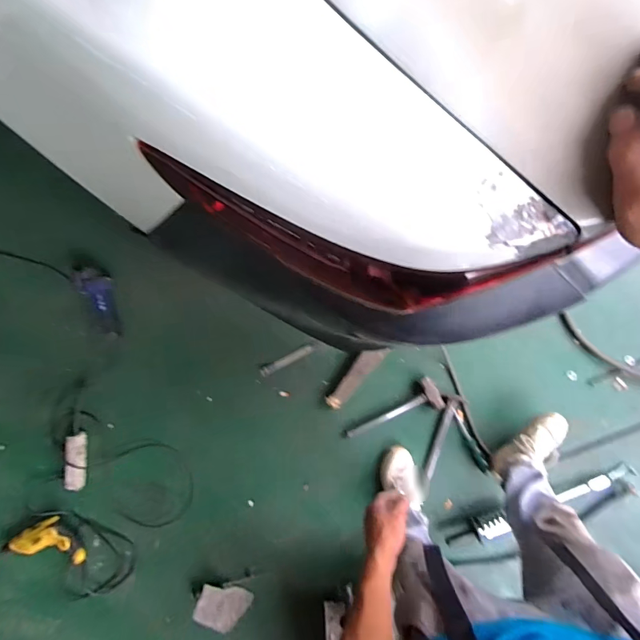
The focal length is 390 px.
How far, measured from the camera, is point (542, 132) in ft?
0.925

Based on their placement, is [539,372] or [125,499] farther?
[125,499]

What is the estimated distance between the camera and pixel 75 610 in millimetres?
1396

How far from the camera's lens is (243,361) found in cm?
129.0

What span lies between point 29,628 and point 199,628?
60.7cm

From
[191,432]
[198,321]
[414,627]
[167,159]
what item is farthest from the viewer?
[191,432]

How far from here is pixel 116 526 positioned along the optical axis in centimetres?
141.4

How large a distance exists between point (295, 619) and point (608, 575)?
1083 mm

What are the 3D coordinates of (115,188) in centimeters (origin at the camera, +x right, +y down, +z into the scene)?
(-33.6, -21.7, 64.2)

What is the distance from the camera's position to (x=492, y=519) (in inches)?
48.08

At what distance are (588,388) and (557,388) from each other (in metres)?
0.097

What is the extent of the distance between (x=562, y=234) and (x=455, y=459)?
1126 millimetres

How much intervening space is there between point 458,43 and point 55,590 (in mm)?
1905

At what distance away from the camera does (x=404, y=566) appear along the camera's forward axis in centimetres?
72.1

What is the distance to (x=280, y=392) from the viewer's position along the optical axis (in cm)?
133.9

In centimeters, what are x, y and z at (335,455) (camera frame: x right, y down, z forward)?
(5.3, 45.3, 131.1)

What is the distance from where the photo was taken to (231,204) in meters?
0.394

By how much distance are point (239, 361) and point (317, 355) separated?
0.850 feet

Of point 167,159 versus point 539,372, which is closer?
point 167,159

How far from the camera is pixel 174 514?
137.8 cm

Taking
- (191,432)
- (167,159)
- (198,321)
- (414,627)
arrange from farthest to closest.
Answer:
(191,432) > (198,321) > (414,627) > (167,159)

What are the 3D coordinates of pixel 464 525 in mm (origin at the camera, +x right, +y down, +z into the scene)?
(455, 647, 1231)
